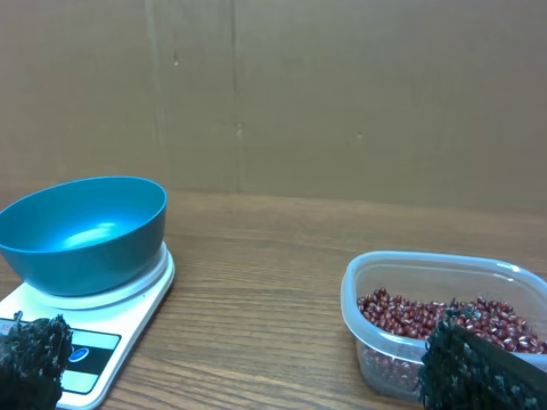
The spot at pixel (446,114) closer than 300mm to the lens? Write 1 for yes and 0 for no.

0

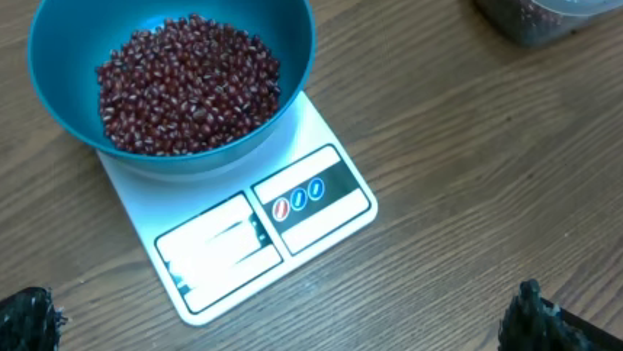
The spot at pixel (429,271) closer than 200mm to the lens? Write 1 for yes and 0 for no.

0

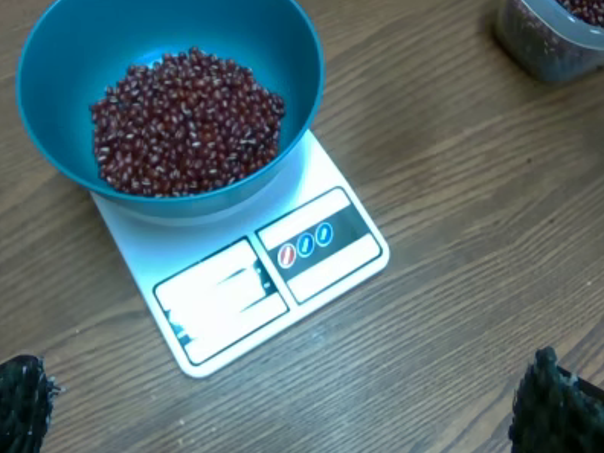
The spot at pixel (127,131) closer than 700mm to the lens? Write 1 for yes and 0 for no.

1

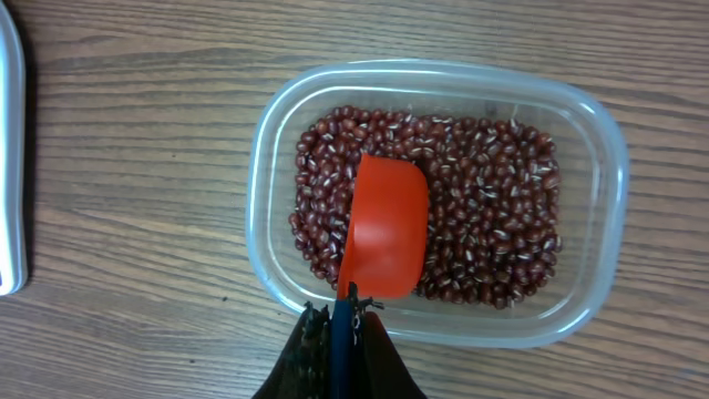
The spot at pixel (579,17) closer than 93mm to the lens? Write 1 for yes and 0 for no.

0

